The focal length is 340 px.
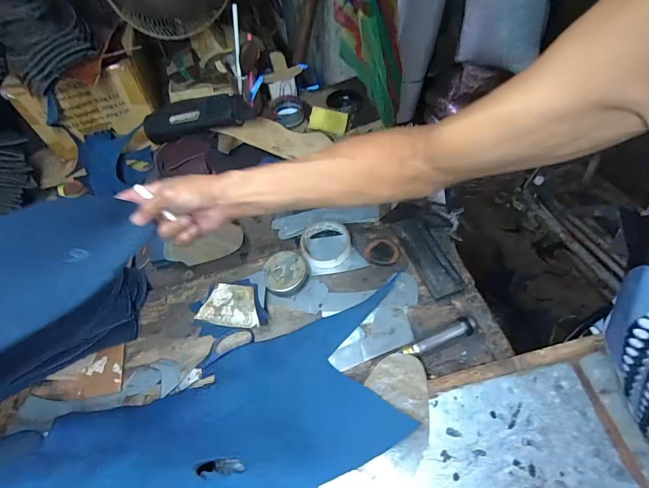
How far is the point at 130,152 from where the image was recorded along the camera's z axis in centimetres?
76.2

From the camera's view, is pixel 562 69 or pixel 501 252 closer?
pixel 562 69

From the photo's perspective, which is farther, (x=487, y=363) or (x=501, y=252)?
(x=501, y=252)

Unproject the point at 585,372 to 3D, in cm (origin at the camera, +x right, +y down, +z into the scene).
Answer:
(31.7, 15.6, 41.8)

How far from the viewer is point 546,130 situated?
0.26 m

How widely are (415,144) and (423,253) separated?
23.9cm

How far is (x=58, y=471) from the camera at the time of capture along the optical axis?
37.7 centimetres

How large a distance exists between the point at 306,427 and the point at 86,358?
383mm

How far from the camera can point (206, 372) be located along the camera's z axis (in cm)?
51.6

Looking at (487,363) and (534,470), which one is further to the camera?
(487,363)

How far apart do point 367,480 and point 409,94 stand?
182.6 centimetres

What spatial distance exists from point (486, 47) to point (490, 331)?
5.096 feet

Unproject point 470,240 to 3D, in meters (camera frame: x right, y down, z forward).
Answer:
(0.670, -0.016, 1.584)

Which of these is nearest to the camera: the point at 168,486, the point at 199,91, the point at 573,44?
the point at 573,44

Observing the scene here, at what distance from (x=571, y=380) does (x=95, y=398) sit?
0.65 metres

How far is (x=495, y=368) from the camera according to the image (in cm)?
44.2

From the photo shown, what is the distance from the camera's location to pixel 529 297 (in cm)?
141.3

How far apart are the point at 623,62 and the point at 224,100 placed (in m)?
0.67

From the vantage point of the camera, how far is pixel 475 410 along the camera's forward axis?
1.382ft

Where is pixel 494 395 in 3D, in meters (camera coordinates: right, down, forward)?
(0.209, 0.187, 0.425)

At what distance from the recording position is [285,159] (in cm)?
71.2

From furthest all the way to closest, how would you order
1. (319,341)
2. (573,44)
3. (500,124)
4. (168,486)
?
(319,341), (168,486), (500,124), (573,44)

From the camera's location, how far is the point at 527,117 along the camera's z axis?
257mm
